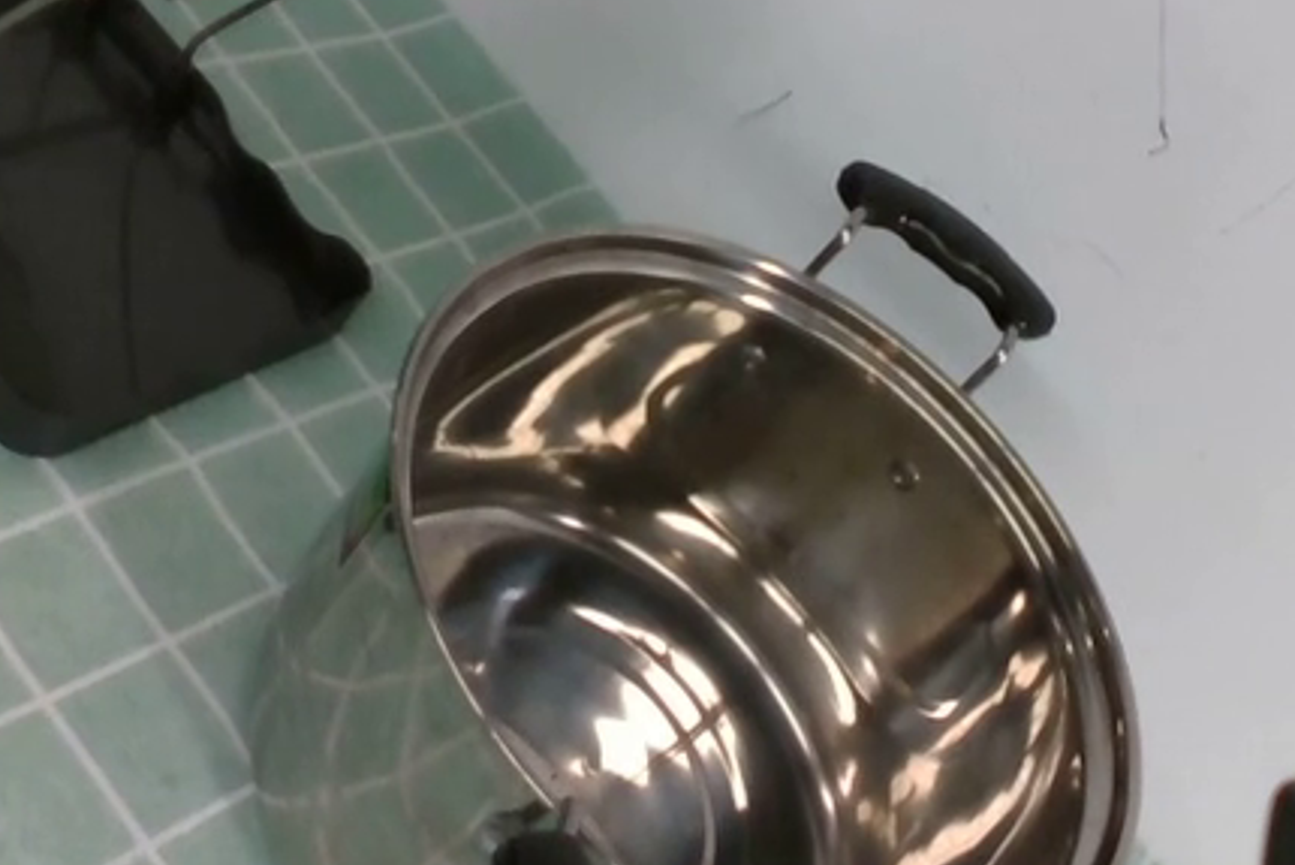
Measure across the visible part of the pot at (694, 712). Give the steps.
True size ≈ 24.3 cm
Edge pixels: (256, 752), (1091, 581)
Apparent size = √((1091 - 256)² + (752 - 581)²) = 852 px
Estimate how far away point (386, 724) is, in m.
0.425
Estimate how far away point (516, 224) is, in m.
0.688
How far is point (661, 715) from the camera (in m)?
0.573
